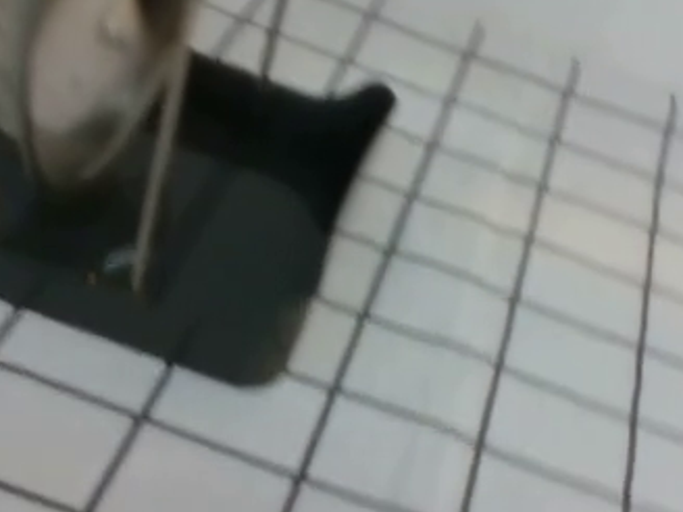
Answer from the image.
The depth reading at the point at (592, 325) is 45.1 cm.
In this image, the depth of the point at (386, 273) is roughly 44.0 cm.
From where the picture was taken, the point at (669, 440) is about 41.5 cm away.
